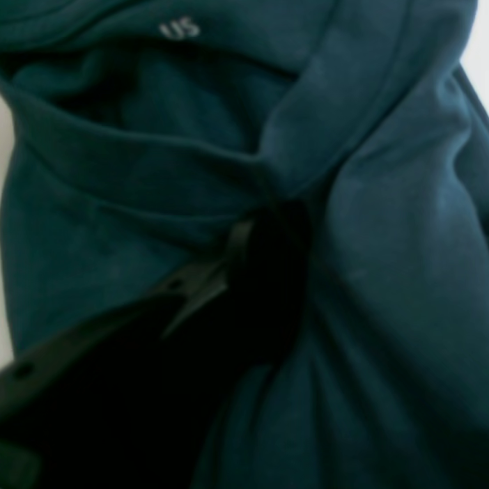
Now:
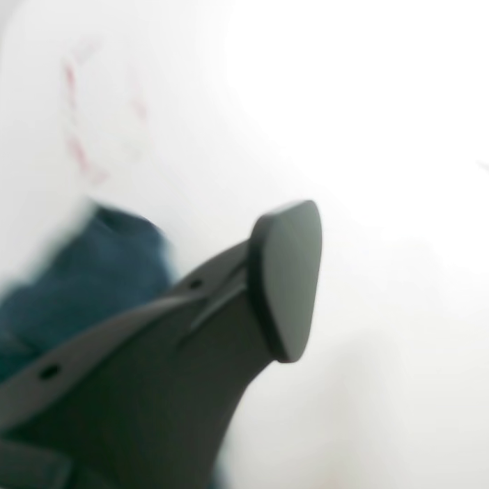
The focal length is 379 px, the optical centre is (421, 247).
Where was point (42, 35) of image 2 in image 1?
out of view
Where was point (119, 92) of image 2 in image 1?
out of view
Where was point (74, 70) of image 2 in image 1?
out of view
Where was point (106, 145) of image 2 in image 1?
out of view
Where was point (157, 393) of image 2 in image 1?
on the gripper
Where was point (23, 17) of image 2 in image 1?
out of view
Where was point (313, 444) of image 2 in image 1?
out of view
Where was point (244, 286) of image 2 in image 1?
on the gripper
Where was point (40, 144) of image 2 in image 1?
out of view
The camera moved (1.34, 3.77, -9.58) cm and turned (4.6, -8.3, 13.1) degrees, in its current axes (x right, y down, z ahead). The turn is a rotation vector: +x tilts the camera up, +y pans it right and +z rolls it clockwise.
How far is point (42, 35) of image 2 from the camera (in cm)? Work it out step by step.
Same point in image 1: out of view, so can't triangulate
Depth ≈ 39.8 cm
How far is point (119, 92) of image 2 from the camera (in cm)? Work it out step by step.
Same point in image 1: out of view, so can't triangulate
Depth ≈ 32.7 cm
